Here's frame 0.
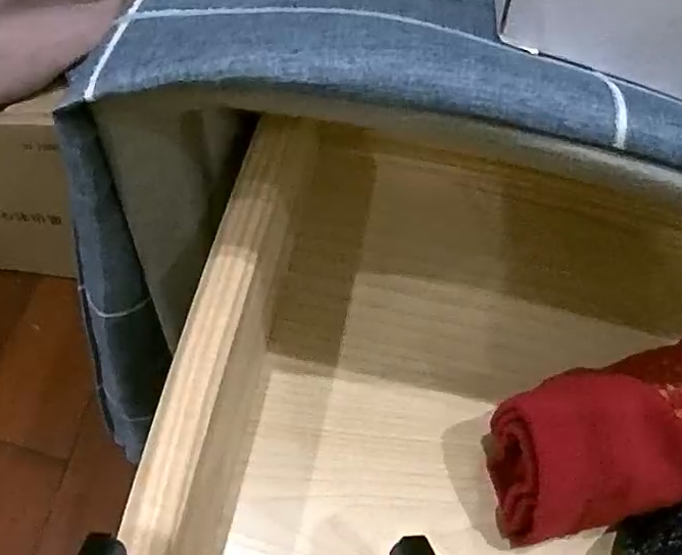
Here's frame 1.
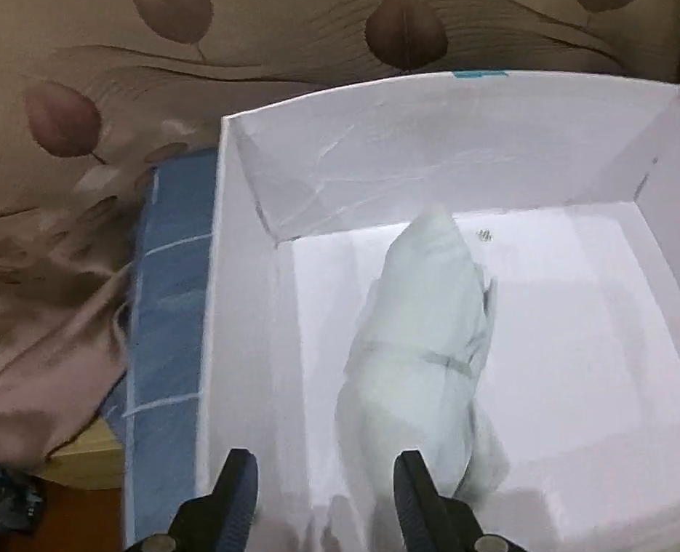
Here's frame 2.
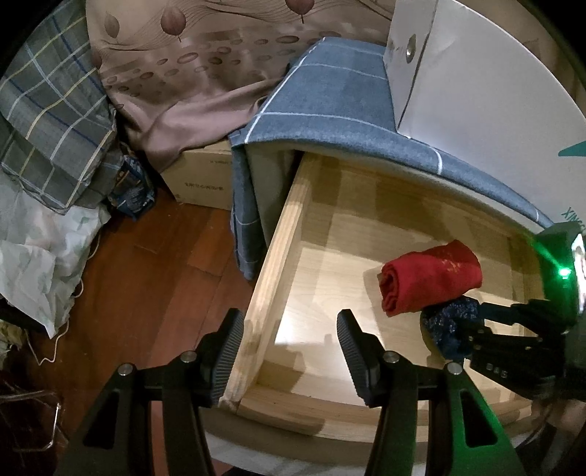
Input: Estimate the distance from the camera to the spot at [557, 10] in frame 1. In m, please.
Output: 0.277 m
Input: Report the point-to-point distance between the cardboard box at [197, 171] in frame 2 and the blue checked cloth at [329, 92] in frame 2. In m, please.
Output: 0.454 m
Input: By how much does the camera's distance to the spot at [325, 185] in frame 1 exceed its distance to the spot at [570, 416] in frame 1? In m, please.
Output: 0.059 m
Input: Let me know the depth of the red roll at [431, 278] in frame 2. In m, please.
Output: 0.191 m
